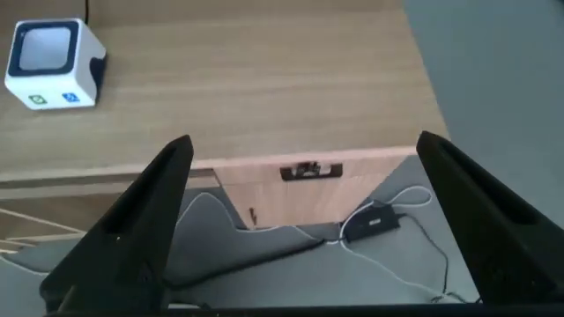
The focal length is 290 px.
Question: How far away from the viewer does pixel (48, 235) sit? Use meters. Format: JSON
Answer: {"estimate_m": 0.906}

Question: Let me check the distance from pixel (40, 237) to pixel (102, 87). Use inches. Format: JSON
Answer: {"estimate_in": 30.6}

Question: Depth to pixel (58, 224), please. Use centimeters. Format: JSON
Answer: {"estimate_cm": 82.1}

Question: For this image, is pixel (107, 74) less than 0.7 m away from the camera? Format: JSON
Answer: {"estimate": true}

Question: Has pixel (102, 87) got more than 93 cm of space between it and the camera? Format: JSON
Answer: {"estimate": false}

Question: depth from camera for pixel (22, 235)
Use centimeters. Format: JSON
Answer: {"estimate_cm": 88.8}

